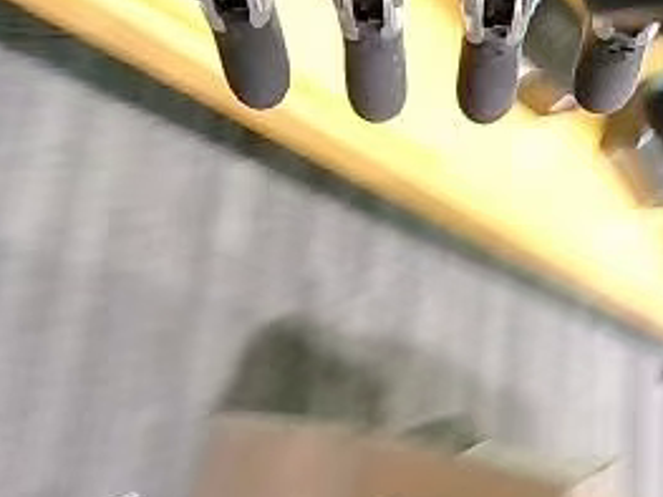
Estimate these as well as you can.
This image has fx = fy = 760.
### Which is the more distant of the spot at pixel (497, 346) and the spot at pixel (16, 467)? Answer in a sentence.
Of the pair the spot at pixel (497, 346) and the spot at pixel (16, 467), the one farther out is the spot at pixel (497, 346).

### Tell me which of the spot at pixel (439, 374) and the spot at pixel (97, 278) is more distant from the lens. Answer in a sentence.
As for the spot at pixel (439, 374) and the spot at pixel (97, 278), the farther away is the spot at pixel (439, 374).

